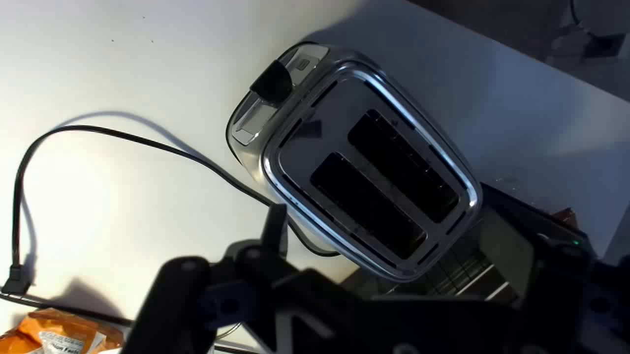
Depth-wise, pixel 591,47 exceeds pixel 193,180 by 71.5 cm.
In camera coordinates, pixel 34,259 has a depth of 44.4 cm.
Looking at pixel 305,116 and pixel 32,116, what sits nearer the lens is pixel 305,116.
Along the camera's viewing axis, pixel 413,29 is 48.4 cm out.
The estimated distance from pixel 34,259 to pixel 305,116 is 39.6 cm.
